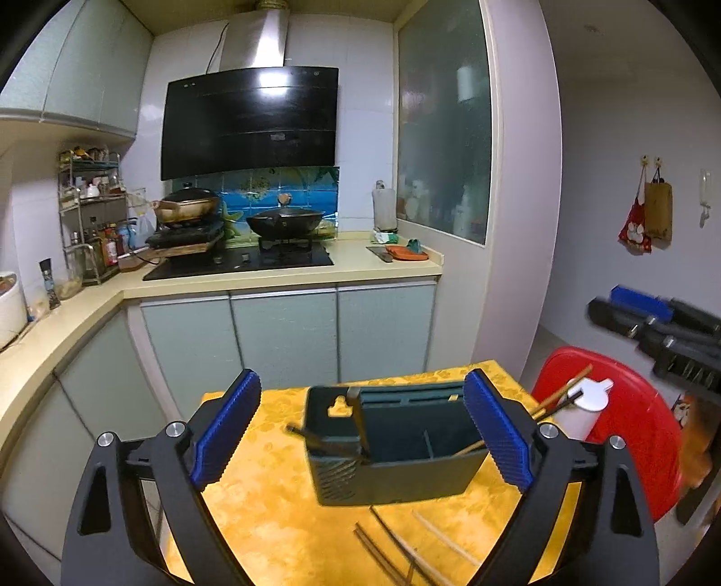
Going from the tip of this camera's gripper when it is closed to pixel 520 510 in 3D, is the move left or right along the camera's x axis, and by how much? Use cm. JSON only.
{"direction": "right", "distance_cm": 3.9}

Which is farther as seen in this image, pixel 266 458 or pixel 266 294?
pixel 266 294

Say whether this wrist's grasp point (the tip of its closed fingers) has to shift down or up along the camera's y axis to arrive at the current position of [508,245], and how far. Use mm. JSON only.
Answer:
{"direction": "up", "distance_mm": 194}

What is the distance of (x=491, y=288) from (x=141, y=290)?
1.150 meters

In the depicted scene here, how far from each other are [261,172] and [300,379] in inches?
38.65

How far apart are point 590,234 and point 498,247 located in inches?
58.40

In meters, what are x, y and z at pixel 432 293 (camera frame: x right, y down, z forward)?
(0.279, -0.022, 1.041)

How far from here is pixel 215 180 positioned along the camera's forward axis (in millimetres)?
1154

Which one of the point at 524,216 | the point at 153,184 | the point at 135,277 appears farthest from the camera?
the point at 153,184

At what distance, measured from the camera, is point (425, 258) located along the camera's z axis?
3.444 feet

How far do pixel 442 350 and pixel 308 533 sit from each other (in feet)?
2.897

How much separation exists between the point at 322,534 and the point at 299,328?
0.746 m

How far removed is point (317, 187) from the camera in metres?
1.308

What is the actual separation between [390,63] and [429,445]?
169.3 cm

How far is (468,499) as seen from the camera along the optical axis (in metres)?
0.294

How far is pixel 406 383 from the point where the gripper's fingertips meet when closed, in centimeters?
44.8

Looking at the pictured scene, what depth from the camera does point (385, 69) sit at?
112.8 centimetres

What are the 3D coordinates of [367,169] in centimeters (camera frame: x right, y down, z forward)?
(3.9, -67.4, 133.6)

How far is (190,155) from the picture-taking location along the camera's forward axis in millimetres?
965

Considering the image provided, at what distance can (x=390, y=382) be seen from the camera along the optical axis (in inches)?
21.60

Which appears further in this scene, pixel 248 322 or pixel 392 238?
pixel 392 238

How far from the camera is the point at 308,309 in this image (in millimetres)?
936

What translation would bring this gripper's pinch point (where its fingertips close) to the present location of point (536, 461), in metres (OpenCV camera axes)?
(0.052, 0.013, -0.071)

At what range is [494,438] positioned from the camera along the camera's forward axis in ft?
0.263

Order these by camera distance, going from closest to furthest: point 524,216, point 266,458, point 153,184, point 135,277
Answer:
1. point 266,458
2. point 524,216
3. point 135,277
4. point 153,184

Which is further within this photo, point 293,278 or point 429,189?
point 429,189

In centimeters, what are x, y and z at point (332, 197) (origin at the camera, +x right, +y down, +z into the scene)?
(-14.1, -52.1, 134.8)
